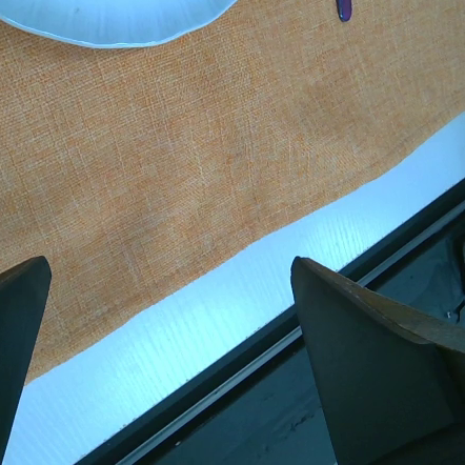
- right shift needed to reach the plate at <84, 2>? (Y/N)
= N
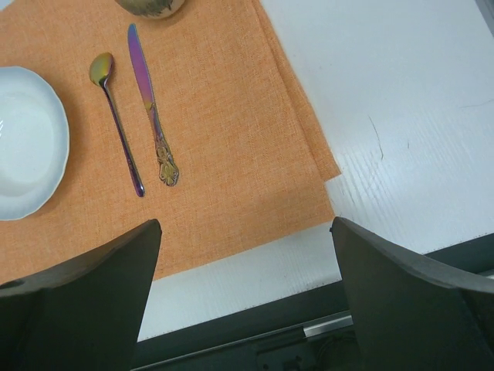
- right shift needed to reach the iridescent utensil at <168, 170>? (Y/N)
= N
